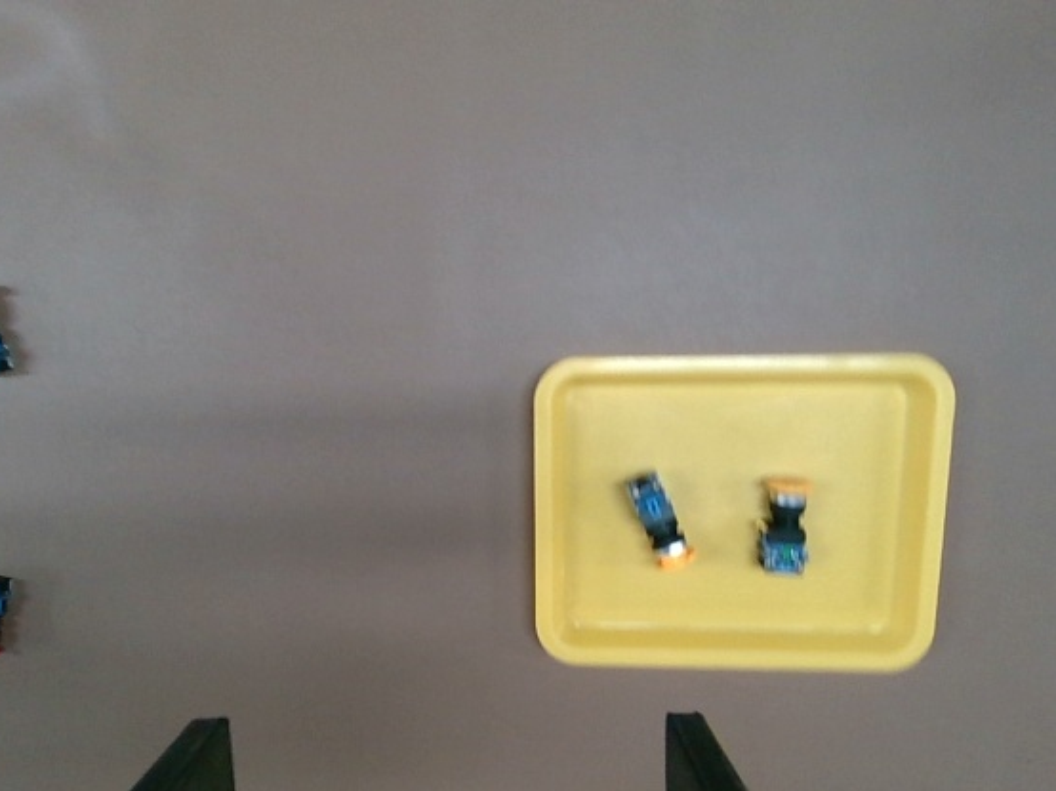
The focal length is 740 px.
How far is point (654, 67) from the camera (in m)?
0.581
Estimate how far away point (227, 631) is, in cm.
69.3
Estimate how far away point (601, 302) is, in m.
0.615
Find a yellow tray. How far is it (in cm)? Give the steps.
Pixel: (856, 424)
Edges: (536, 512), (944, 512)
Apparent size = 944 - 536 = 408 px
Physical size: about 33.4 cm
Distance = focal length * physical size / apparent size = 740 * 33.4 / 408 = 60.6 cm
